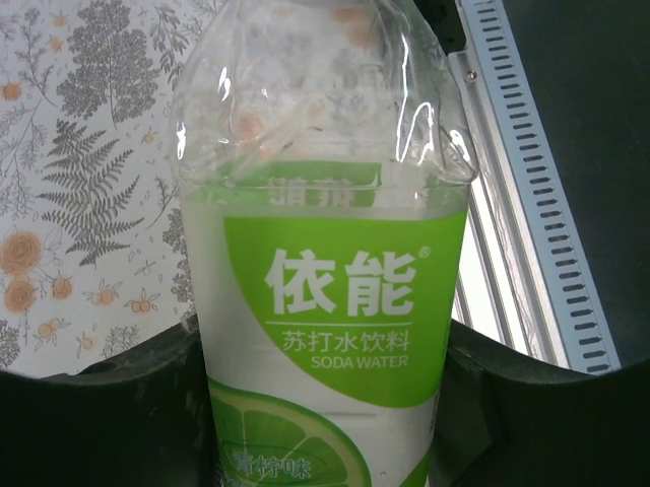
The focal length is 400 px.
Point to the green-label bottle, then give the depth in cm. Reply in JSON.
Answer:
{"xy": [323, 304], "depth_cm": 6.7}

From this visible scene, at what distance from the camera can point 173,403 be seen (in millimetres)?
71

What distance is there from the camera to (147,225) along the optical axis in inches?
14.47

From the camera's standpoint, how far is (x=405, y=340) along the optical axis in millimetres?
72

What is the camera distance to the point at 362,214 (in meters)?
0.063

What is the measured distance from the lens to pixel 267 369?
0.237 ft

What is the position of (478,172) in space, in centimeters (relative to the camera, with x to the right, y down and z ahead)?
(14.5, -6.6, 36.5)

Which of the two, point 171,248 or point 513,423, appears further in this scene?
point 171,248

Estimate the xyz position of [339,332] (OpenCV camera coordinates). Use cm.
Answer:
(0.3, 1.5, 6.9)

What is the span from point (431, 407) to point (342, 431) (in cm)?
2.1

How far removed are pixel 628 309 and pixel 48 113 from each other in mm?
573

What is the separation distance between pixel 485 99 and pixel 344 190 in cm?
37.7

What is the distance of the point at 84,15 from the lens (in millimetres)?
426

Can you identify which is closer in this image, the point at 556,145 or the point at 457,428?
the point at 457,428

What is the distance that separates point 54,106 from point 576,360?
543 mm

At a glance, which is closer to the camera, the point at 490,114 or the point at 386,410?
the point at 386,410

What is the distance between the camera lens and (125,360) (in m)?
0.078

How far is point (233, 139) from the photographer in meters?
0.067
